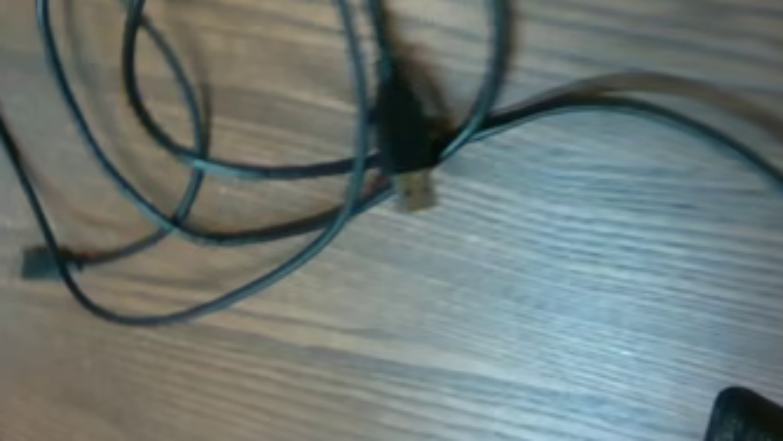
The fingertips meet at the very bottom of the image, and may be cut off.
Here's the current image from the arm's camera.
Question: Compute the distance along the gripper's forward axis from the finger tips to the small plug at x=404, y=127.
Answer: approx. 14.5 cm

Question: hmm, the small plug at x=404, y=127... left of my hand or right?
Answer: right

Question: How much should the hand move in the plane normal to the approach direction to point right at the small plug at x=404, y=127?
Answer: right 1.9 cm and down 2.2 cm

